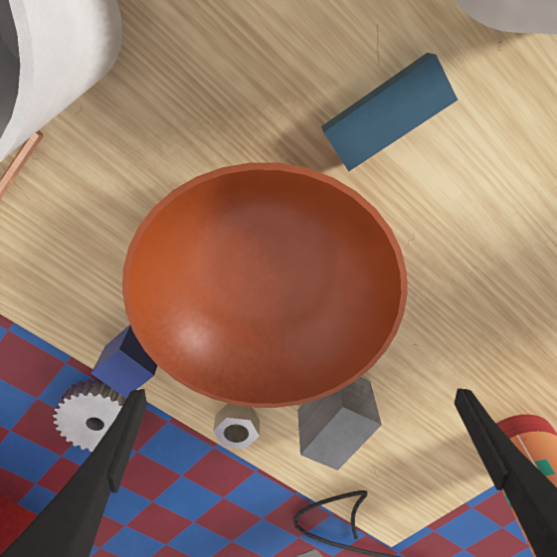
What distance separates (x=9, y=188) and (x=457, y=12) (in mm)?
224

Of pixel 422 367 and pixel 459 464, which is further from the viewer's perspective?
pixel 459 464

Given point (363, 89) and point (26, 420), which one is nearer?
point (363, 89)

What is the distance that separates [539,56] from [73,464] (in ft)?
1.215

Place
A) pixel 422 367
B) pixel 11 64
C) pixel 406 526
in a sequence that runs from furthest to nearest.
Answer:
pixel 406 526, pixel 422 367, pixel 11 64

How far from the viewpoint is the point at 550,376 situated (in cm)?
29.8

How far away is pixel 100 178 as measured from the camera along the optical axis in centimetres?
23.4

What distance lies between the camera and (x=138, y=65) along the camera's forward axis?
210mm

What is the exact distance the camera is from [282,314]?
0.883ft

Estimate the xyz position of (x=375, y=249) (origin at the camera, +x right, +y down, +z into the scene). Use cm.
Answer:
(4.7, -1.4, 22.9)

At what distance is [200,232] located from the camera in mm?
241

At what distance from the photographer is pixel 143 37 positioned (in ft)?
0.671

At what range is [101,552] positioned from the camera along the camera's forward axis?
0.386m

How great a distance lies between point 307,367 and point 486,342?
11.1 centimetres

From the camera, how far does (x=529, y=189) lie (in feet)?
0.783

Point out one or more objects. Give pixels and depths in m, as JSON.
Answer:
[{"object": "gear", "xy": [86, 412], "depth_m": 0.294}, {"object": "bowl", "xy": [265, 284], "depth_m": 0.260}, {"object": "nut", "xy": [237, 433], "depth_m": 0.312}, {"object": "block", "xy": [390, 110], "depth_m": 0.207}, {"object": "cube", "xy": [124, 363], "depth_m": 0.259}]

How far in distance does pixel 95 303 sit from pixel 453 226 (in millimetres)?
201

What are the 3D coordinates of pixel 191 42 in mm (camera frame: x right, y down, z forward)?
(-38, -103, 206)
